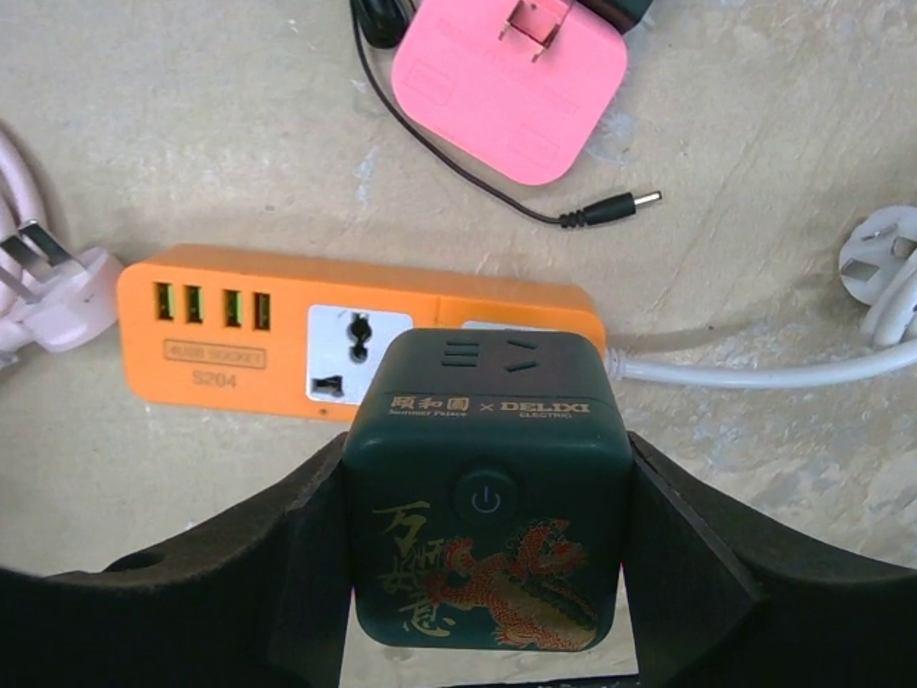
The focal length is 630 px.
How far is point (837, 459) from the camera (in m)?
0.259
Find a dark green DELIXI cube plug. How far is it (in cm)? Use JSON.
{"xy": [489, 445], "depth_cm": 11.6}
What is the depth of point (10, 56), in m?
0.202
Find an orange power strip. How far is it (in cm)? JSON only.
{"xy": [257, 330], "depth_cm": 20.2}
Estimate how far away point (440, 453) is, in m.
0.116
